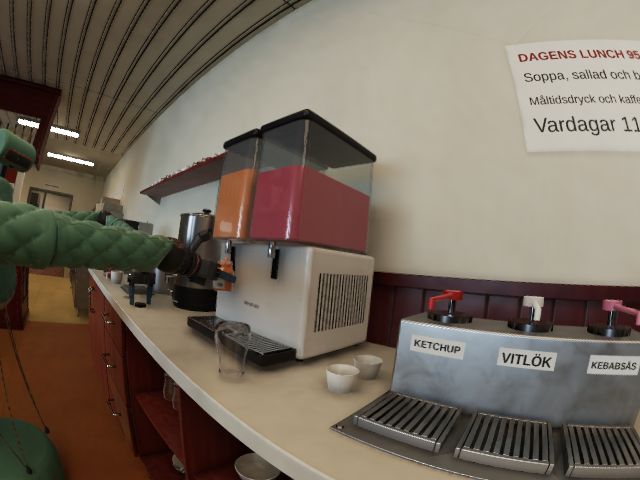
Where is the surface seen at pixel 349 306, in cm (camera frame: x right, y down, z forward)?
(8.2, 18.5, 78.7)

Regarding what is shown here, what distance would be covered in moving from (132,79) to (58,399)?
2937 mm

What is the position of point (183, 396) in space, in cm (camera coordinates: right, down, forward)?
(-33.4, 38.3, 58.2)

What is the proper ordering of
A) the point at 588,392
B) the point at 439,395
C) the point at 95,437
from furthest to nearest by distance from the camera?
the point at 95,437 > the point at 439,395 > the point at 588,392

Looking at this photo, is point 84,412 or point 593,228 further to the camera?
point 84,412

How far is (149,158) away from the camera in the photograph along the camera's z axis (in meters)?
3.007

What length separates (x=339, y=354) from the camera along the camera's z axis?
29.82 inches

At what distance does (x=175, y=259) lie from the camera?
24.27 inches

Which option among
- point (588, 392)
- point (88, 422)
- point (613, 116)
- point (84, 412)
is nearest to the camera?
point (588, 392)

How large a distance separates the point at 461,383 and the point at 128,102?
392.3 centimetres

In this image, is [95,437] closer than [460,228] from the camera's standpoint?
No

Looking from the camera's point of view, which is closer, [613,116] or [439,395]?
[439,395]

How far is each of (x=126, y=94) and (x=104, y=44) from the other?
0.942 m

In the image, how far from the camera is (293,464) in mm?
283

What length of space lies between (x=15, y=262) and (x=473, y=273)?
1.004 meters

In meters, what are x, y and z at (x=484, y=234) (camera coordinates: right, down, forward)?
(0.468, -0.016, 0.731)

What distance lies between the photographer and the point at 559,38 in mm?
559

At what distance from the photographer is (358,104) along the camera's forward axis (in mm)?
1078

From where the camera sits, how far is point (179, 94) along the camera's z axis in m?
2.611

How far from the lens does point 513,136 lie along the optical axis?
2.261 ft

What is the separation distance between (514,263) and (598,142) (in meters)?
0.450

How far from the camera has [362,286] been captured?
0.838m

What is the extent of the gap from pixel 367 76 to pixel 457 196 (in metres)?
0.652
